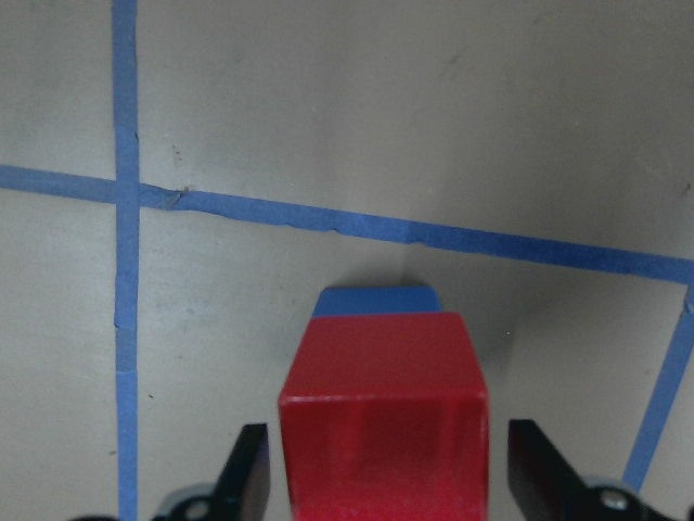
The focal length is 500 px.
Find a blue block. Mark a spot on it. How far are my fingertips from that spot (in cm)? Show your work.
Where the fingertips would meet: pixel (386, 442), depth ≈ 16.0 cm
Blue block: pixel (398, 299), depth ≈ 19.9 cm
Forward = object depth − fingertip depth = 19.9 − 16.0 = 3.9 cm
Right of the fingertips ≈ 0.8 cm
Down from the fingertips ≈ -4.2 cm
Total distance = √(forward² + right² + down²) = √(3.9² + 0.8² + (-4.2)²) = 5.8 cm
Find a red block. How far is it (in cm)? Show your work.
Position in the image: (384, 413)
Opposite edges: (280, 416), (487, 416)
Size in pixels = 487 − 280 = 207 px
True size ≈ 4.9 cm
Distance from the camera = focal length × true size / size in pixels = 500 × 4.9 / 207 = 11.8 cm
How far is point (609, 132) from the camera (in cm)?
18.7
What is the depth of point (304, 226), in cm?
20.7
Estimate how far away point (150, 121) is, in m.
0.199
